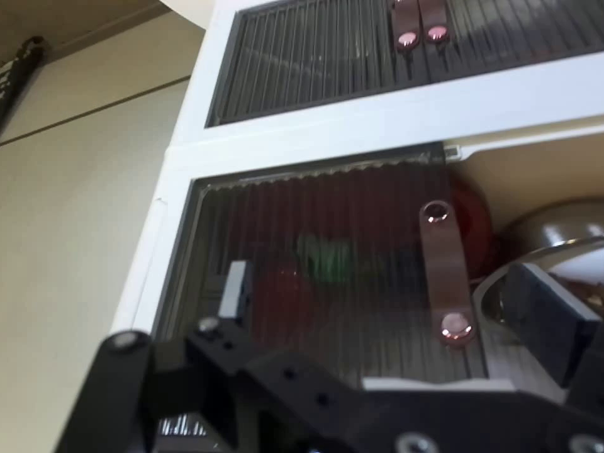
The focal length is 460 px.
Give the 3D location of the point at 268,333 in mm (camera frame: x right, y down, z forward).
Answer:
(-22, 70, 302)

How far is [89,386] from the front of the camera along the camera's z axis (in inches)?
3.60

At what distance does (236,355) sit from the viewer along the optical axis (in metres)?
0.104

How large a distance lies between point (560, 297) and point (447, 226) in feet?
0.492

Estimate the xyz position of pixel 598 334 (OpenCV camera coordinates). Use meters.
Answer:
(0.075, 0.027, 0.120)

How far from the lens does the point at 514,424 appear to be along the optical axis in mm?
89

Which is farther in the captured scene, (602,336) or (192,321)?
(192,321)

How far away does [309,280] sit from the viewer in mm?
313

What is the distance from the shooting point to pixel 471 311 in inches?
9.94

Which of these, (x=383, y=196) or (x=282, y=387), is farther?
(x=383, y=196)

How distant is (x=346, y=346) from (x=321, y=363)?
0.019 metres

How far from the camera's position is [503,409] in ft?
0.305

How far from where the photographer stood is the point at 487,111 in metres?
0.324

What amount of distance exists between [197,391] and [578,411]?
0.080 m

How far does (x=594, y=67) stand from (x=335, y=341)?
0.256 m

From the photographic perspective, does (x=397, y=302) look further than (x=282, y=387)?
Yes

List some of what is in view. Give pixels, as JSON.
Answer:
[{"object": "metal bowl", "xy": [591, 219]}]

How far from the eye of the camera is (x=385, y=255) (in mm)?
300
